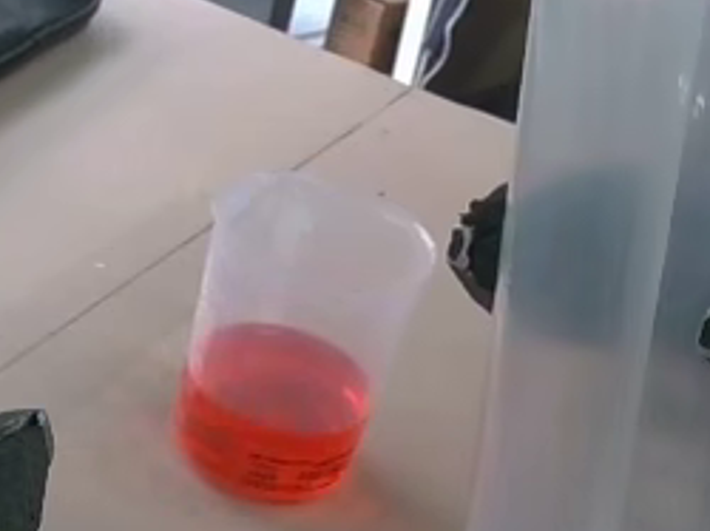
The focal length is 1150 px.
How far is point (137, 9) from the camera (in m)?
0.717
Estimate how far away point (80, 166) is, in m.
0.525
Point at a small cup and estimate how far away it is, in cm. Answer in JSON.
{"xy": [319, 268], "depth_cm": 37.3}
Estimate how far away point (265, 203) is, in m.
0.389
